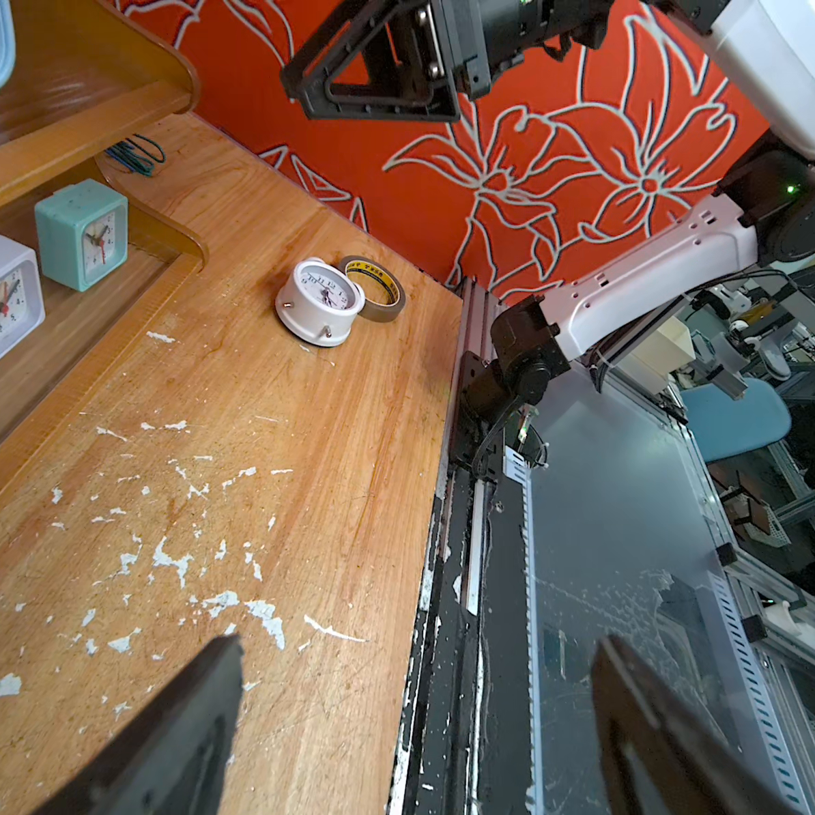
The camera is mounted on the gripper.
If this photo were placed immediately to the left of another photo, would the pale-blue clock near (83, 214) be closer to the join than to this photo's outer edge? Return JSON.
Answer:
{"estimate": "no"}
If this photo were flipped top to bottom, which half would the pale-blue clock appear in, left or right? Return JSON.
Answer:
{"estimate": "left"}
